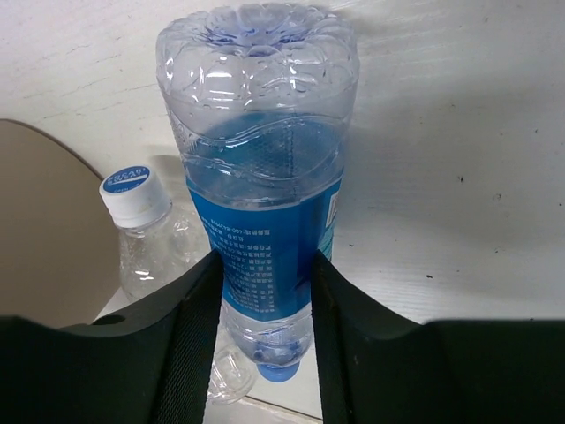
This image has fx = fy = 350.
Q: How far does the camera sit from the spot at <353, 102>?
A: ~138 millimeters
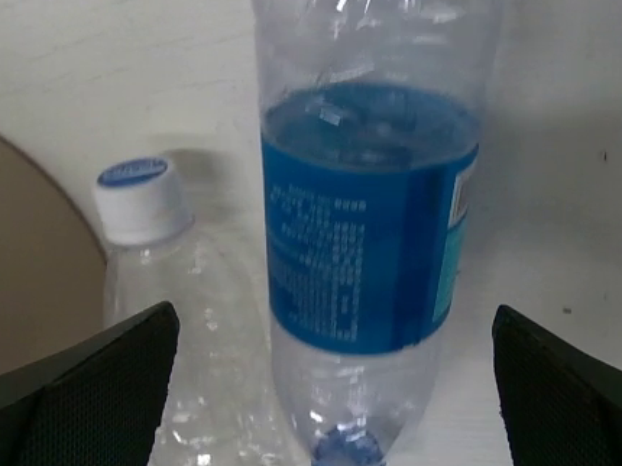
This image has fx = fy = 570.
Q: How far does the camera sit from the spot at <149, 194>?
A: ~201 millimeters
